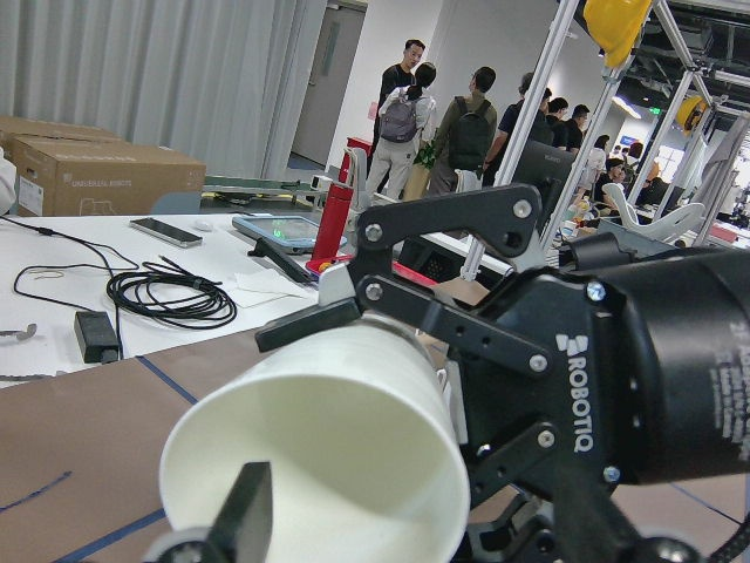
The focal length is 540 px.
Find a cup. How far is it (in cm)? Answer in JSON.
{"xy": [345, 411], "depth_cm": 16.0}
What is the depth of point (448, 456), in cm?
13.9
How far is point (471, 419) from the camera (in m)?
0.183
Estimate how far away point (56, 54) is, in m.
3.119
